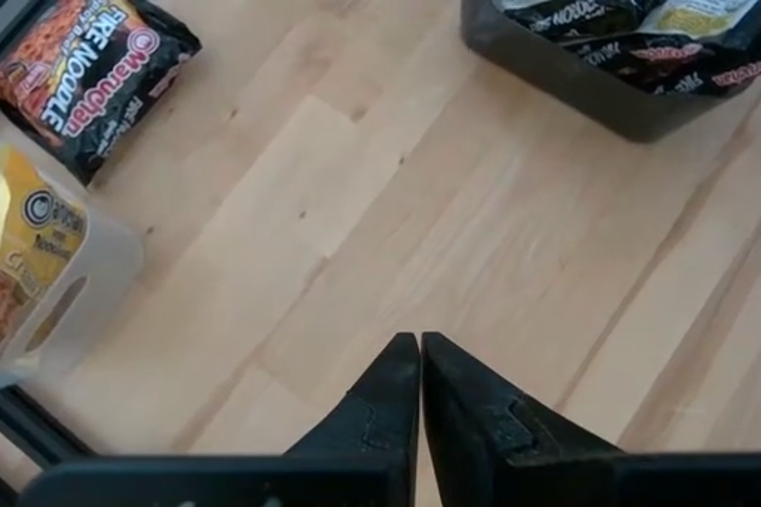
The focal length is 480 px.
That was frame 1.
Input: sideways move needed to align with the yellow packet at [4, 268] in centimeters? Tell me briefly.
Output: Approximately 20.8 centimeters to the left.
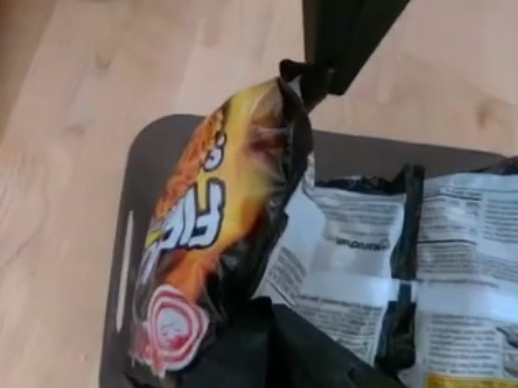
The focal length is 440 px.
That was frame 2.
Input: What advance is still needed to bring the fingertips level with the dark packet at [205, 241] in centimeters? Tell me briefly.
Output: About 1.0 centimeters.
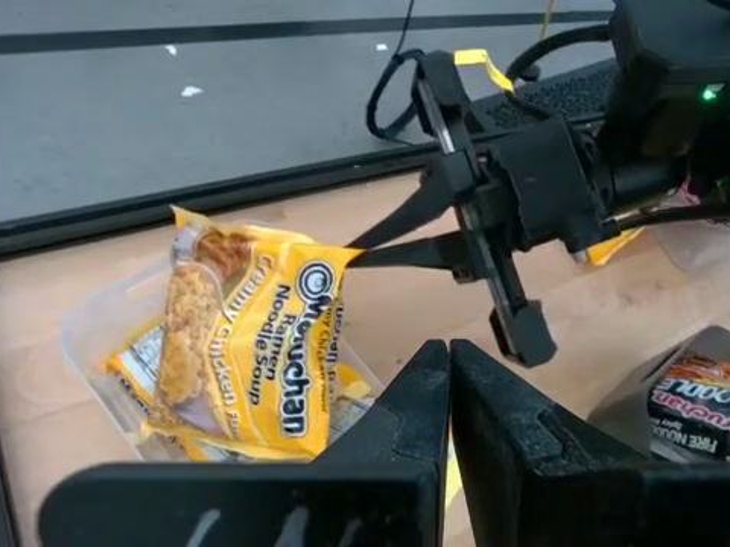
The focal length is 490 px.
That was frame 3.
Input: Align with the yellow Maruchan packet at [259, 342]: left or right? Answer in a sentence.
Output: I'd say left.
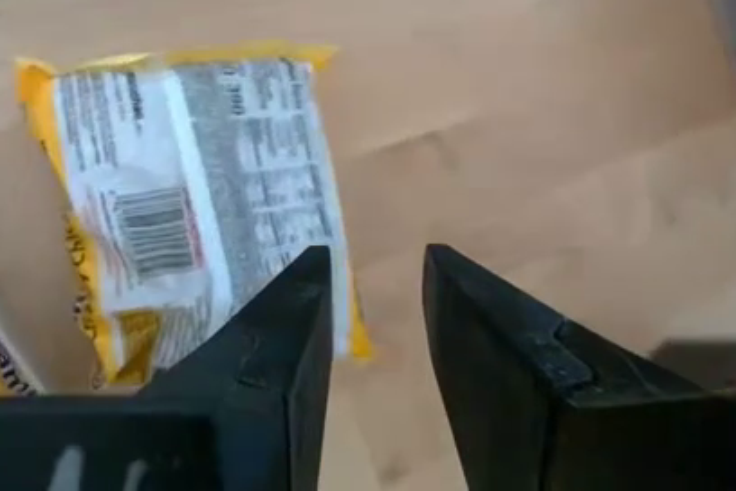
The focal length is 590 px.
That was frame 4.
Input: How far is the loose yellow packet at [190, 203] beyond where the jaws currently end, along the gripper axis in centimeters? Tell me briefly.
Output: About 9.2 centimeters along the axis.
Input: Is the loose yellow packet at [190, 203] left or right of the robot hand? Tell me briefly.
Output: Left, as far as I can tell.
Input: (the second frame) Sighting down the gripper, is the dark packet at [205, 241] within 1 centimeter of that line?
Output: nope
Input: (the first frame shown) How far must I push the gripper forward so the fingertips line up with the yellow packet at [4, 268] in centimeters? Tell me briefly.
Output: 14.0 centimeters ahead.
